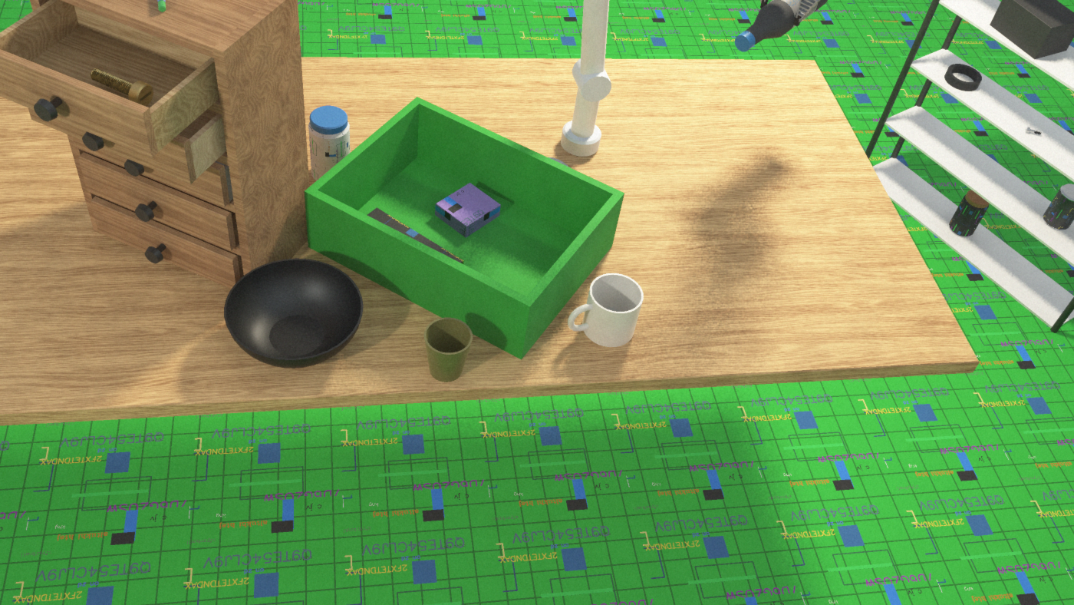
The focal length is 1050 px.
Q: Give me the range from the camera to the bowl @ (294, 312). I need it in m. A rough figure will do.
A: It's roughly 1.6 meters from the lens.
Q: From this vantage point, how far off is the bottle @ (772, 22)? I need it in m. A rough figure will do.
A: Roughly 1.8 meters from the viewpoint.
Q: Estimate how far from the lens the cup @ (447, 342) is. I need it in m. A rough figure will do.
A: 1.5 meters from the camera.
